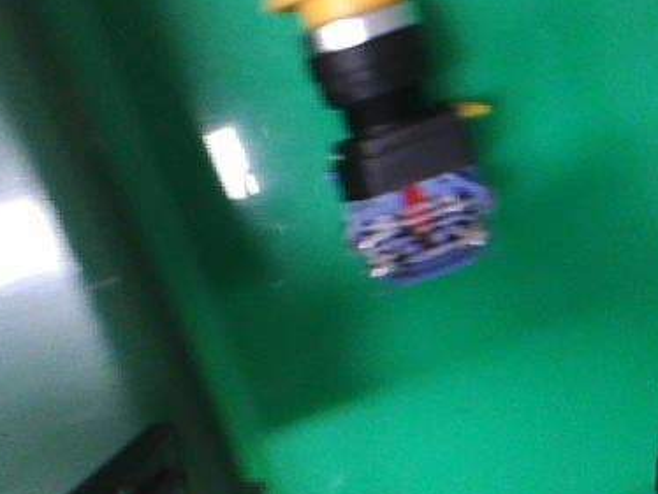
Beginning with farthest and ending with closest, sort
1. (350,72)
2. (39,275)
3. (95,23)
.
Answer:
(95,23)
(350,72)
(39,275)

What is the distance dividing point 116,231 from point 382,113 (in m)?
0.066

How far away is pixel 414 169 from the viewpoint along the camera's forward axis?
0.660 ft

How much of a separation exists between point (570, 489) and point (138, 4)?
0.581ft

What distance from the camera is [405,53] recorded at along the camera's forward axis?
201 mm

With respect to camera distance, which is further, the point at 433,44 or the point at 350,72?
the point at 433,44

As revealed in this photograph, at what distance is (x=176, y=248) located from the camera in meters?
0.236

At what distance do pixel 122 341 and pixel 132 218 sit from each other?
1.02 inches

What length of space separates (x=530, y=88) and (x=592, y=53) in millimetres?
19

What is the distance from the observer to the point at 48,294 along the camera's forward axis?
17.1 centimetres

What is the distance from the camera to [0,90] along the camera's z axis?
16.7 centimetres

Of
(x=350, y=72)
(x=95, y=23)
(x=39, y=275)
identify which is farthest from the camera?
(x=95, y=23)

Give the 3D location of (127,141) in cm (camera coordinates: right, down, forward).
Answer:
(-5.1, -2.7, 23.0)

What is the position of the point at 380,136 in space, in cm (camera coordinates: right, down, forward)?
(1.2, -2.6, 20.1)

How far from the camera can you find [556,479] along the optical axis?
0.243 m

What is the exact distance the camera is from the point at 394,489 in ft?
0.801

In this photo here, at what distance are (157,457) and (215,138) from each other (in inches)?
5.52

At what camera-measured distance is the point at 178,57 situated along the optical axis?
0.230m

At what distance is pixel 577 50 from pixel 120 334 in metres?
0.139

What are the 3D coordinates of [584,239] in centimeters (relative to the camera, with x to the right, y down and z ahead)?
(7.1, -0.2, 23.4)

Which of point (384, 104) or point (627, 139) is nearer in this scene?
point (384, 104)

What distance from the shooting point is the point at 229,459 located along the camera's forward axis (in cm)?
18.3

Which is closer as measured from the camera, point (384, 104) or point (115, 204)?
point (115, 204)
